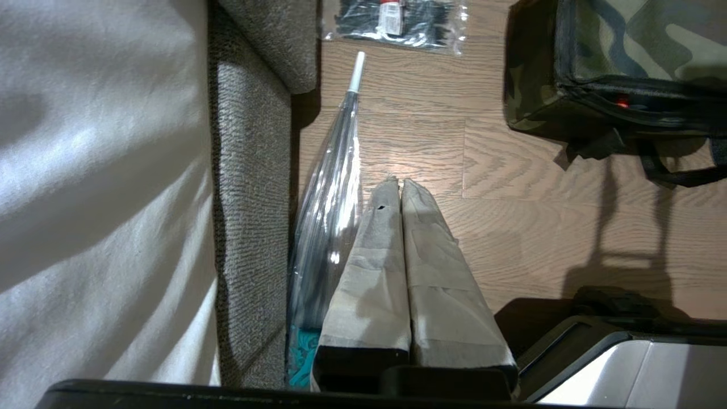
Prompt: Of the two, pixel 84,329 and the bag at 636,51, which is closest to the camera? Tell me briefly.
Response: Pixel 84,329.

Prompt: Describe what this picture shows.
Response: A gripper with two pale, wrapped fingers points over a wood-look floor, with a folded clear umbrella, a patterned bag and a clear plastic packet nearby, and white fabric beside grey upholstery on the left.

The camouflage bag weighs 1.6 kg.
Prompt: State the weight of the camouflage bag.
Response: The camouflage bag weighs 1.6 kg.

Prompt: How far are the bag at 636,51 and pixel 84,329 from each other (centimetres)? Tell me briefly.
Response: Estimated: 58.6 centimeters.

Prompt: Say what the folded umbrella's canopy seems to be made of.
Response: Clear plastic

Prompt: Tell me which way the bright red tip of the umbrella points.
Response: The umbrella's tip is white, not red, and it points toward the top of the photo.

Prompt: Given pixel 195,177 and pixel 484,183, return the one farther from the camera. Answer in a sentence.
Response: It's pixel 484,183.

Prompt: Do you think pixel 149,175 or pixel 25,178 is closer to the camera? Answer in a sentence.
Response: Pixel 25,178 is closer.

